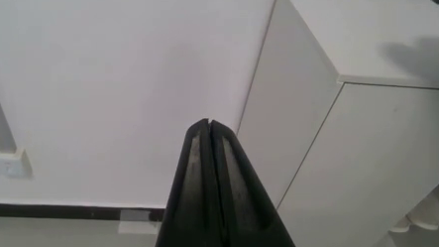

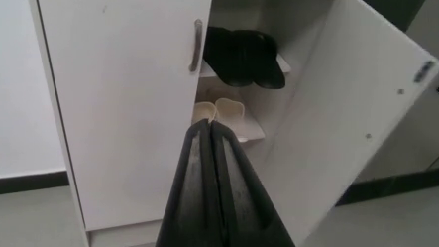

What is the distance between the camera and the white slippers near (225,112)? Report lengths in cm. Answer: 89.9 centimeters, roughly.
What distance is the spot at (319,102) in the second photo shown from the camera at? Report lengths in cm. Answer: Approximately 66.9 centimeters.
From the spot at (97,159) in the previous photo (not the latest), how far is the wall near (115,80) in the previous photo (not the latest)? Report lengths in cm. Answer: ~26.1 centimeters
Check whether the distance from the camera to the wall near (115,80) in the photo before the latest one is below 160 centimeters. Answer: yes
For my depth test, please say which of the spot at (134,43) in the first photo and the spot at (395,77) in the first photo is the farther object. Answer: That would be the spot at (134,43) in the first photo.
